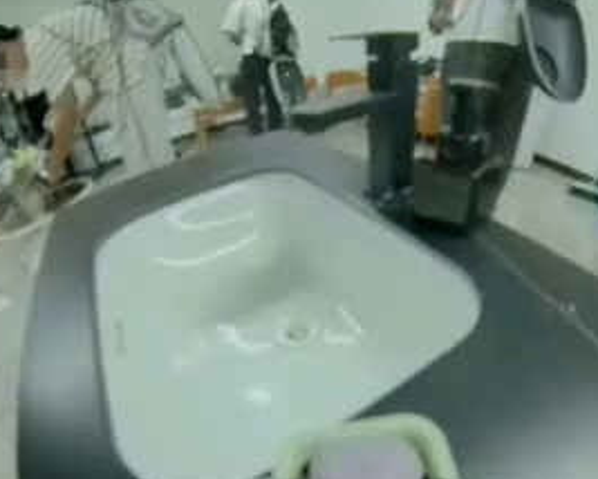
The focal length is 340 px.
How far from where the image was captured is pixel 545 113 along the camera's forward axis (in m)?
2.265

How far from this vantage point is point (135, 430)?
0.215m

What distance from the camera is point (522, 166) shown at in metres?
2.418

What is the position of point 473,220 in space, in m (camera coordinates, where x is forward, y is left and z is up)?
(0.340, -0.188, 0.027)

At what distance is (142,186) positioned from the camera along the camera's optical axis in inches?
25.26

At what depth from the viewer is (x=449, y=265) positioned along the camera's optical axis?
1.014 feet

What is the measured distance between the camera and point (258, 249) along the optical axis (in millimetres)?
536

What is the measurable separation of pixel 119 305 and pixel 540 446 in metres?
0.428

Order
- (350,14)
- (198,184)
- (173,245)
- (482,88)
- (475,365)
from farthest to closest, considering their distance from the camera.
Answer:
(350,14), (198,184), (173,245), (482,88), (475,365)

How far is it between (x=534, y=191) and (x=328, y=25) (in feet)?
10.792

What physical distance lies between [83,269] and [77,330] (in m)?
0.127

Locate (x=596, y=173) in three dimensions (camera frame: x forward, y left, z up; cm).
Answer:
(198.9, -219.6, 63.4)

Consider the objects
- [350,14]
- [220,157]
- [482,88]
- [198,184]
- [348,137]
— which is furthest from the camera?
[350,14]

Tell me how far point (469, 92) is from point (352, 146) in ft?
9.666

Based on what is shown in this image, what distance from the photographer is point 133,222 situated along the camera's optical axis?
52.7cm

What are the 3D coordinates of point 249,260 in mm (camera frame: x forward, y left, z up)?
(526, 76, -31)

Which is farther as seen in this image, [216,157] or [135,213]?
[216,157]

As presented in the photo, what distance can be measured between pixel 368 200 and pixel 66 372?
15.23 inches

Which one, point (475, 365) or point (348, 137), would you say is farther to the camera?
point (348, 137)

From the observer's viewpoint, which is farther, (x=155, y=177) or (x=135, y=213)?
(x=155, y=177)

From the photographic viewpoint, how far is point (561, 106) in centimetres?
212.0

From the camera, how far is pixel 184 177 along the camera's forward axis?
640mm

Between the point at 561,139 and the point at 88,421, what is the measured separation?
3121 millimetres
